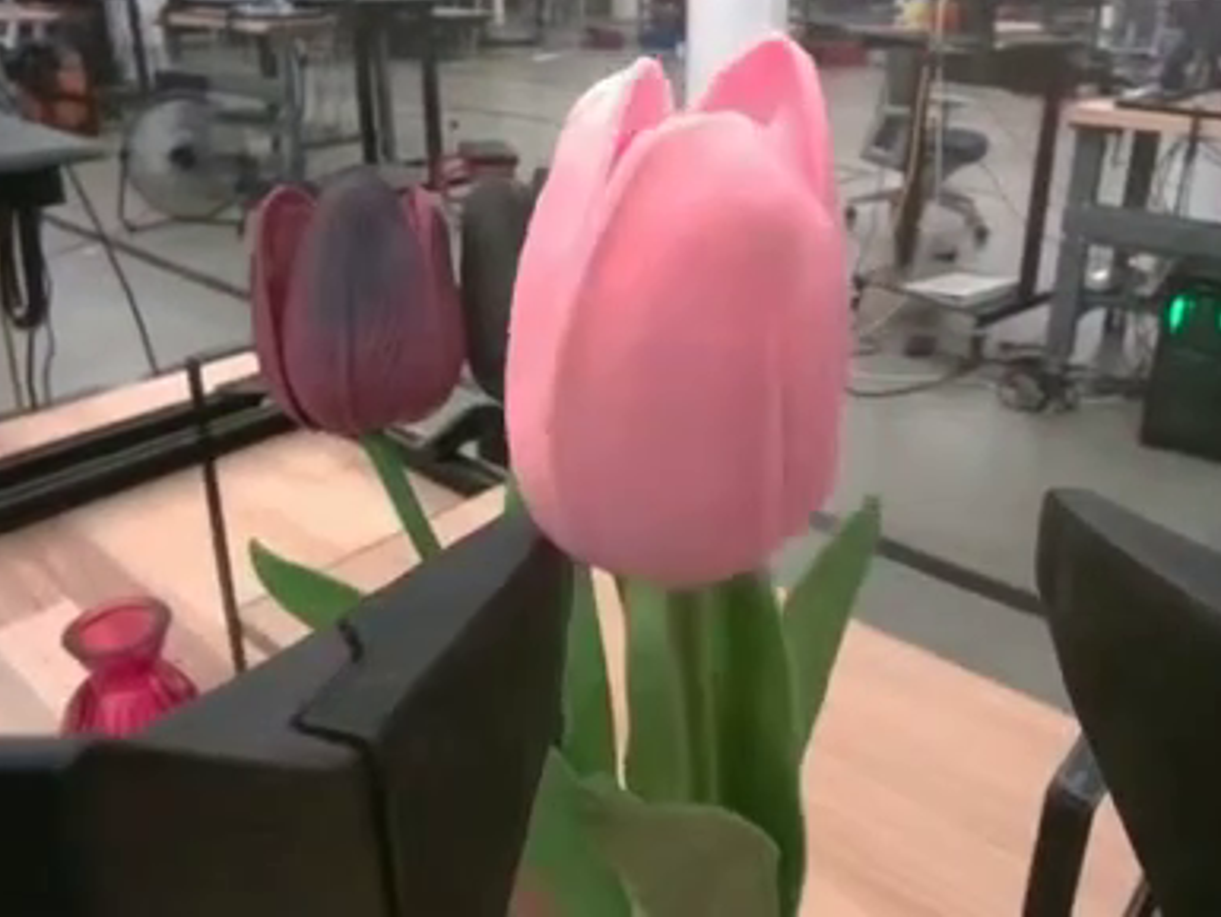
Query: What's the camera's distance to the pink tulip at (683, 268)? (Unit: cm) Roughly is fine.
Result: 8 centimeters.
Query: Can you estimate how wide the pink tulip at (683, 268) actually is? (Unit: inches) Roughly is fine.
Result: 1 inch.
